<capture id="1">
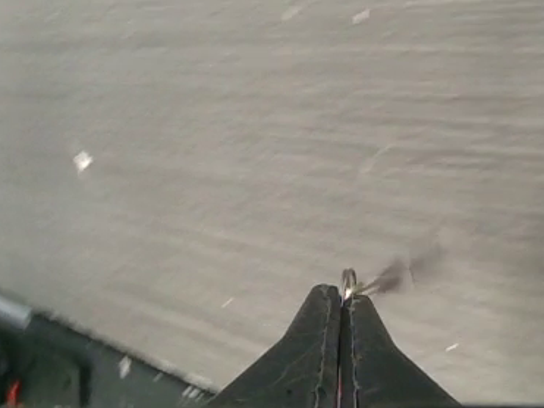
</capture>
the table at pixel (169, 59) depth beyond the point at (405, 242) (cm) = 8.3
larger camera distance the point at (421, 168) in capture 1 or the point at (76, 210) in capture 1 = point at (76, 210) in capture 1
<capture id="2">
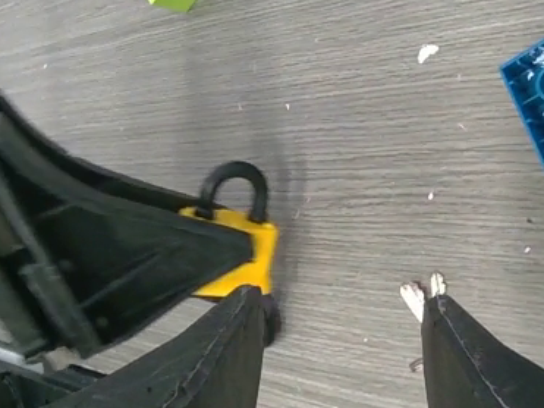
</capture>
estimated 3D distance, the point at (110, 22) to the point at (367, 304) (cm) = 25.9
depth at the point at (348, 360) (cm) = 30.8
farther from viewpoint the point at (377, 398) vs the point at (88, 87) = point at (88, 87)
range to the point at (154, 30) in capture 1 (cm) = 31.8
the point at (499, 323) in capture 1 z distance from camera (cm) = 20.5
